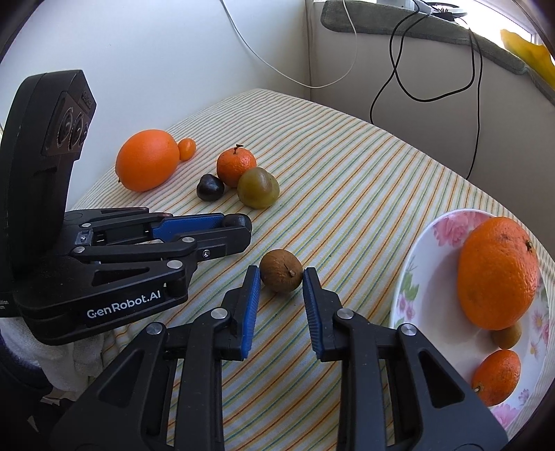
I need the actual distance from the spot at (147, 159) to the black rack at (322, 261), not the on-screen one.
I can't answer that: there isn't a black rack in the photo.
